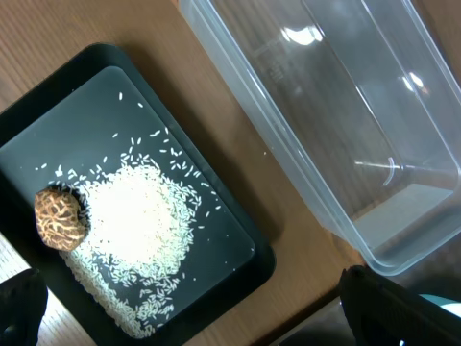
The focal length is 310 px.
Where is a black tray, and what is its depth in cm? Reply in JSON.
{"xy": [1, 157], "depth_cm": 31.2}
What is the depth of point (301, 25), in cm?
32.2
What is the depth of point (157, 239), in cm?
32.7
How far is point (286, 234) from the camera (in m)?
0.34
